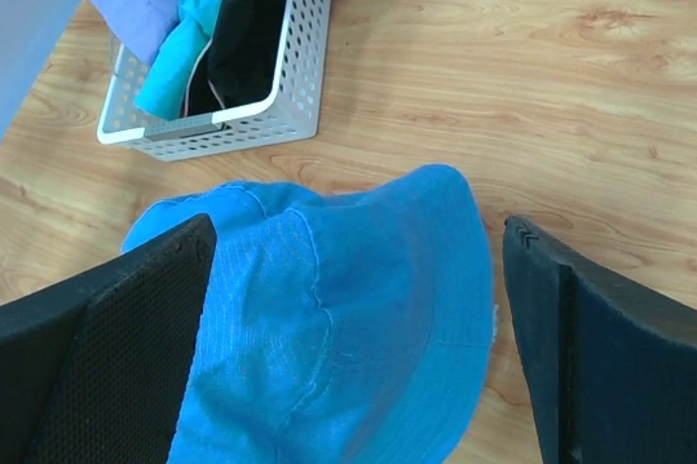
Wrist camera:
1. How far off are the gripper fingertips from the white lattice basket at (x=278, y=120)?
The white lattice basket at (x=278, y=120) sits 35.4 centimetres from the gripper's fingertips.
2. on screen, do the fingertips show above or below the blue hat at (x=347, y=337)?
The fingertips appear above the blue hat at (x=347, y=337) in the image.
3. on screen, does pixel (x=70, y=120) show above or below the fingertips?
Pixel (x=70, y=120) appears above the fingertips in the photo.
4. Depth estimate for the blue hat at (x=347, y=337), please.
Relative to the camera, the blue hat at (x=347, y=337) sits at a depth of 22.2 centimetres.
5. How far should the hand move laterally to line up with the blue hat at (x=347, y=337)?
Compared with the fingertips, the blue hat at (x=347, y=337) sits off to the side by 0.8 centimetres left.
